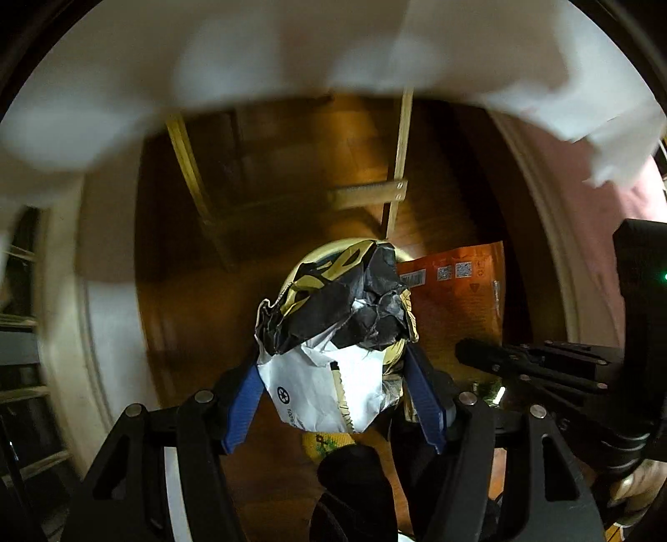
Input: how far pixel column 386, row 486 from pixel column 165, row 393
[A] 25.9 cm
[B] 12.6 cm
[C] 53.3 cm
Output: C
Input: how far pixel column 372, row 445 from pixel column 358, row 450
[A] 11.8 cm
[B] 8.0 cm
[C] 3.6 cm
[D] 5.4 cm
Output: B
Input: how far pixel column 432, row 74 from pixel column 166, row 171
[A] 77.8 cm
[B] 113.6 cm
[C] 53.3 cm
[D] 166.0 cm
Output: A
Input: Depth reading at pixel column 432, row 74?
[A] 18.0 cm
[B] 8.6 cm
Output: B
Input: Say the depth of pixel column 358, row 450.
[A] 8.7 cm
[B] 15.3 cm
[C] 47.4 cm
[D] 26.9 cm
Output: C
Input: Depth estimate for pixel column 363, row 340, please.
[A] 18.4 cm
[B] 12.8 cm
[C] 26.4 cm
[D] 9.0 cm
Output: D
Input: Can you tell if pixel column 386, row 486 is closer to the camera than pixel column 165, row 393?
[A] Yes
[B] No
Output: A
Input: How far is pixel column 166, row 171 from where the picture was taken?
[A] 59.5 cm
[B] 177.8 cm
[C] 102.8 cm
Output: A
